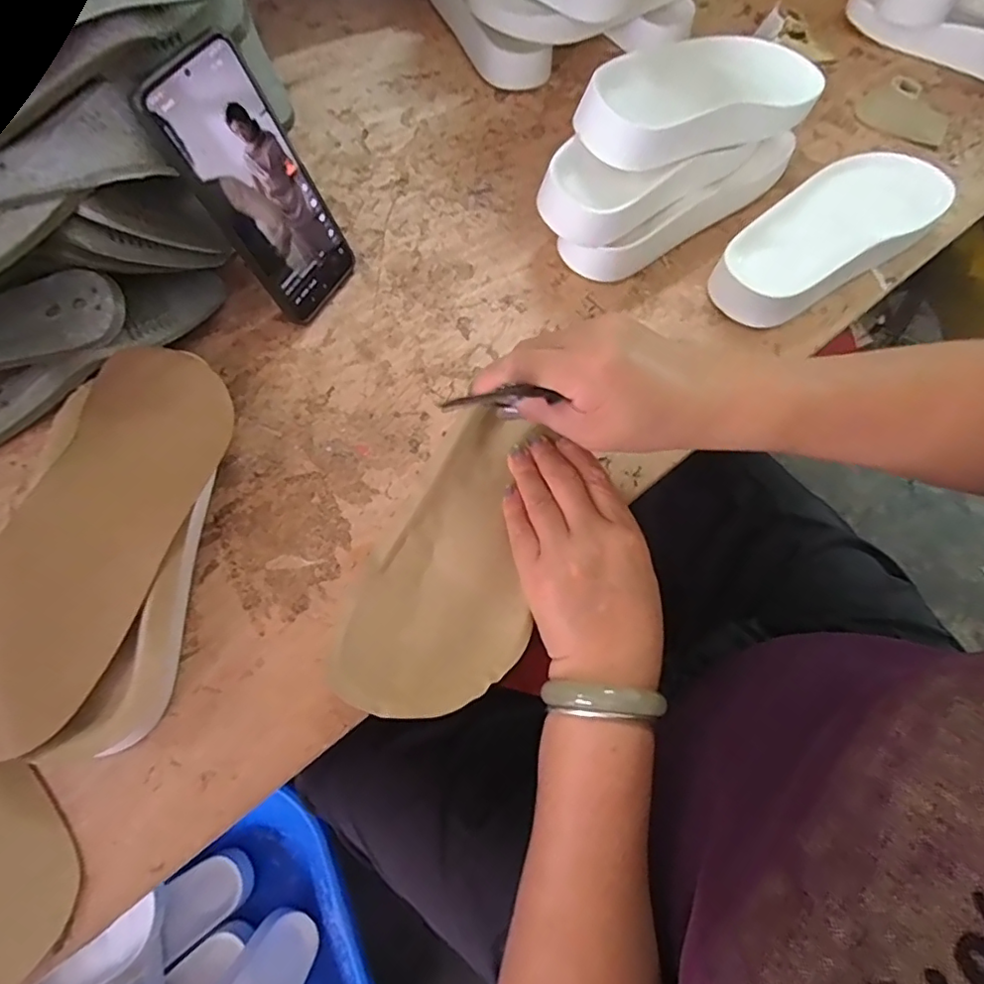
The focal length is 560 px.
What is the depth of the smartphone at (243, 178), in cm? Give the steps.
Edges: (171, 58), (330, 299)
Real size across the view ~ 19.5 cm
Size in pixels = sqrt((330 - 171)**2 + (299 - 58)**2) = 289 px
Distance from the camera = focal length * real size / size in pixels = 560 * 19.5 / 289 = 37.8 cm
